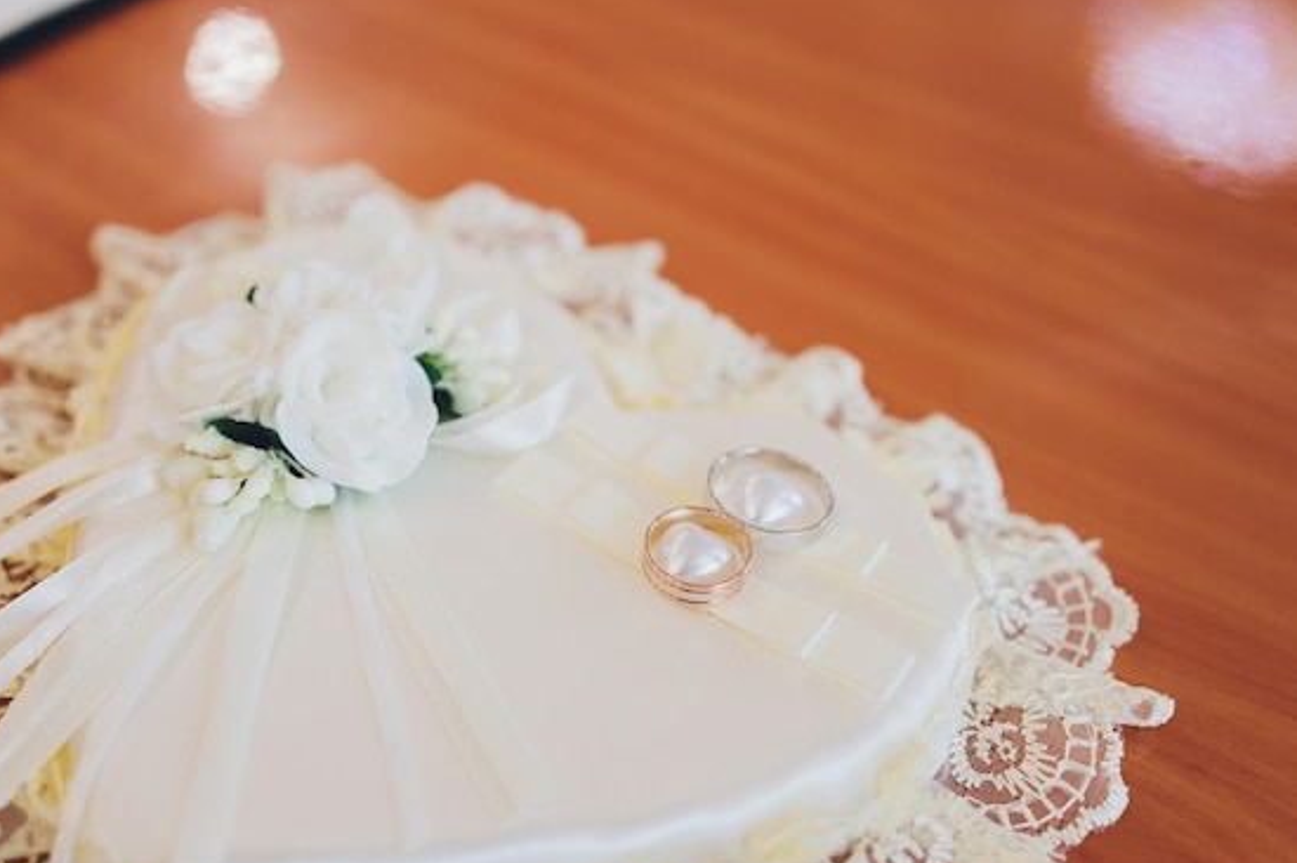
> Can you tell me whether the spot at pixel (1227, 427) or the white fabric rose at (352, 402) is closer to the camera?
the white fabric rose at (352, 402)
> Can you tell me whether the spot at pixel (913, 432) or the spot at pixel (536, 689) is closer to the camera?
the spot at pixel (536, 689)
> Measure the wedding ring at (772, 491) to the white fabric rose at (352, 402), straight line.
2.9 in
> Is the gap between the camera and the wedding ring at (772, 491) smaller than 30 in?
yes
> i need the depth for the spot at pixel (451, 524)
14.2 in
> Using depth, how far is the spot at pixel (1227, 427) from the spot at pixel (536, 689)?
6.2 in
